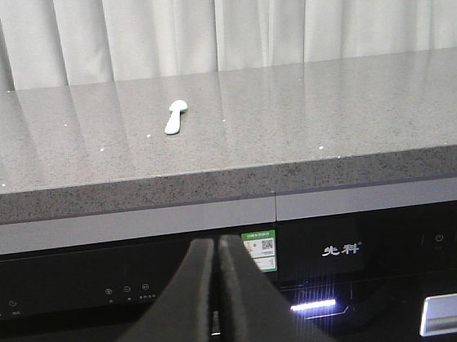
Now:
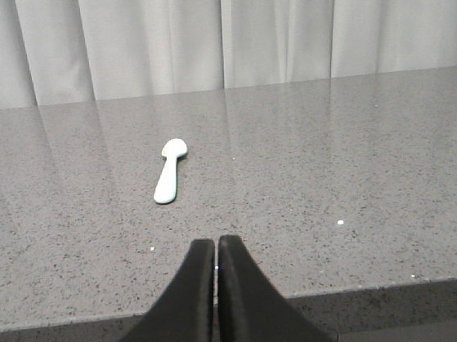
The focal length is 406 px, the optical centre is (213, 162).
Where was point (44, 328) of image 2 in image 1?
[106, 183]
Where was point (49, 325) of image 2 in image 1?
[109, 181]
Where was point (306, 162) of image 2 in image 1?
[270, 112]
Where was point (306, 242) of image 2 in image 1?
[258, 147]
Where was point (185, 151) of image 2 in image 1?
[186, 107]
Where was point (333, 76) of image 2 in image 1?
[306, 61]
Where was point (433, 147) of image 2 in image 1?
[359, 101]
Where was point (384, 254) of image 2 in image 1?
[303, 149]
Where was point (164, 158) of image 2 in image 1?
[171, 112]
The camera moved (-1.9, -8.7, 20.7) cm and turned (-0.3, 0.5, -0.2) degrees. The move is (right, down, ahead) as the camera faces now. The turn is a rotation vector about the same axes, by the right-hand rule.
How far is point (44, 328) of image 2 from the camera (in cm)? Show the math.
Match in image 1: (106, 183)
Lens distortion: small
Without the rotation = (106, 183) rotated by (0.3, -0.5, 0.2) degrees = (102, 181)
Shift in y = 181 − 328 = -147 px
Pixels from centre = 181 − 162 = 19 px
Depth = (focal length × move down − pixels from centre × move ahead) ÷ shift = (406 × (-8.7) − 19 × 20.7) ÷ (-147) = (-3532.2 − 393.3) ÷ (-147) = -3925.5 ÷ (-147) = 26.7 cm
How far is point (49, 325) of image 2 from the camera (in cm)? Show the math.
Match in image 1: (109, 181)
Lens distortion: small
Without the rotation = (109, 181) rotated by (0.3, -0.5, 0.2) degrees = (105, 179)
Shift in y = 179 − 325 = -146 px
Pixels from centre = 179 − 162 = 17 px
Depth = (focal length × move down − pixels from centre × move ahead) ÷ shift = (406 × (-8.7) − 17 × 20.7) ÷ (-146) = (-3532.2 − 351.9) ÷ (-146) = -3884.1 ÷ (-146) = 26.6 cm
